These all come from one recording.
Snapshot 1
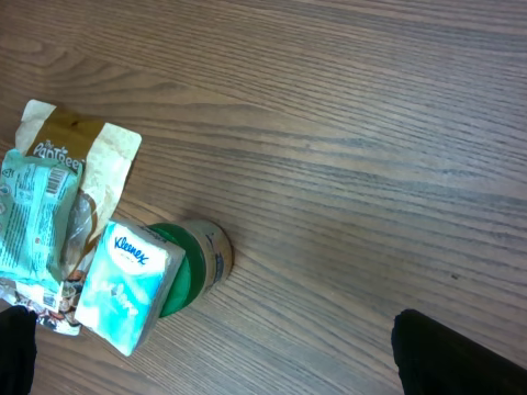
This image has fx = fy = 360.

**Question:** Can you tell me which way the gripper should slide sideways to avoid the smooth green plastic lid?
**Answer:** Right

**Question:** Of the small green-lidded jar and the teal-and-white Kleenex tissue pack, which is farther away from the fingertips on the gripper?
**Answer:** The small green-lidded jar

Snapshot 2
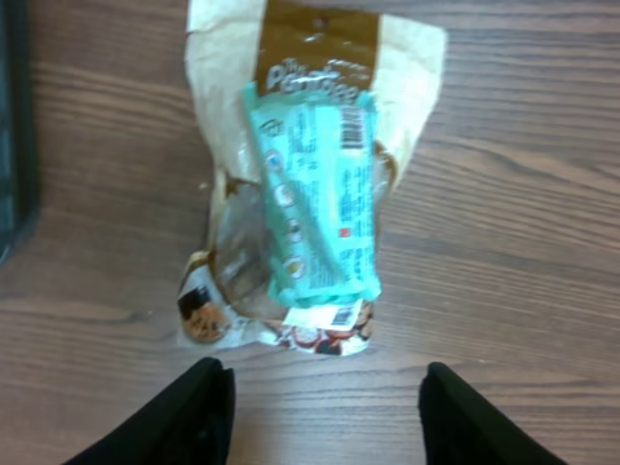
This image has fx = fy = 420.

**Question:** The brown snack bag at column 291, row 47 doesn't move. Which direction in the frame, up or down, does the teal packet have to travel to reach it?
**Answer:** Up

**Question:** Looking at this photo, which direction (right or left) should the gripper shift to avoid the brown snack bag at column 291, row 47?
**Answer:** Right

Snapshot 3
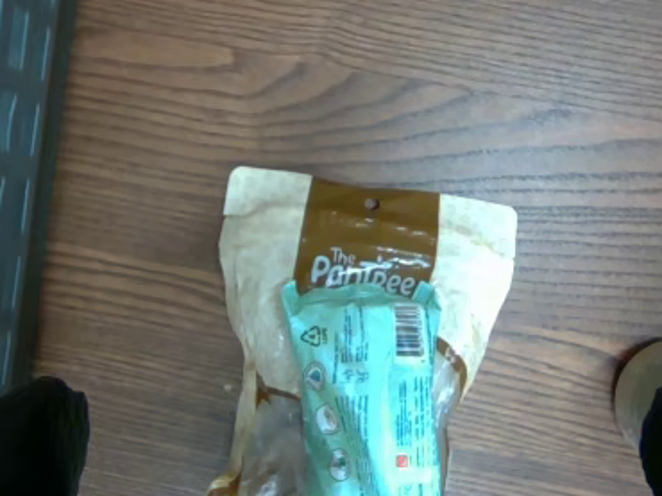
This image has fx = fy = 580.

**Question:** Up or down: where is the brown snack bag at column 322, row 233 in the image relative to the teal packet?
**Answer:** Up

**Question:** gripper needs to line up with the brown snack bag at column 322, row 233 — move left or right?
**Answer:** Left

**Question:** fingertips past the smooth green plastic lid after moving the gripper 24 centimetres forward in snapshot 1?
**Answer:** Yes

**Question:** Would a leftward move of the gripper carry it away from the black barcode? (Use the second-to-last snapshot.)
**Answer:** Yes

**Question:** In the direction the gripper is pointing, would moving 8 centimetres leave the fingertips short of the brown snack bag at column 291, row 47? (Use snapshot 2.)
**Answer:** Yes

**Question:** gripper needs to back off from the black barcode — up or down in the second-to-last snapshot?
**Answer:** Down

